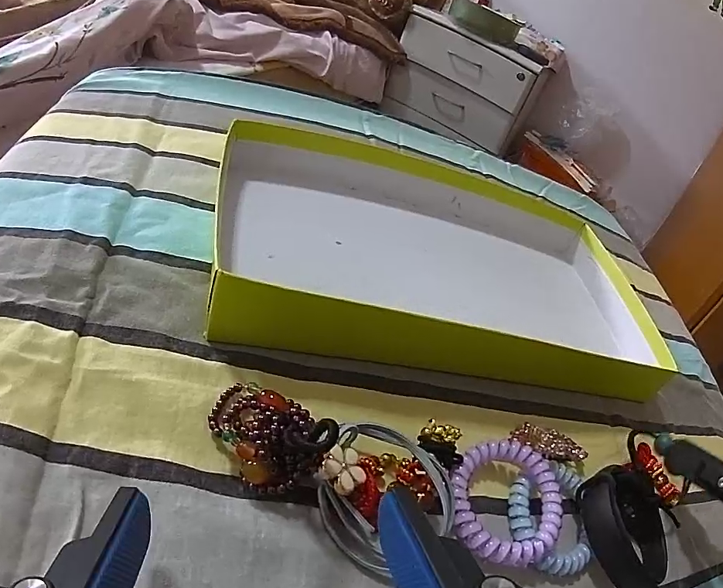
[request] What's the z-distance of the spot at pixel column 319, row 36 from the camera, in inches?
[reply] The spot at pixel column 319, row 36 sits about 41.5 in away.
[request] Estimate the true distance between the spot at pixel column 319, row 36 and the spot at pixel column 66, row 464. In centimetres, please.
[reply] Best guess: 116.3 cm.
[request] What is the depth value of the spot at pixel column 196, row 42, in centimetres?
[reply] About 76.8 cm.
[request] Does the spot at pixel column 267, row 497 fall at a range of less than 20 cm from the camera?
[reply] yes
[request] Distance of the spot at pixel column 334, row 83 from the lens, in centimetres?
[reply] The spot at pixel column 334, row 83 sits about 111.4 cm away.
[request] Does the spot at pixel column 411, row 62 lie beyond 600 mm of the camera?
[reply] yes
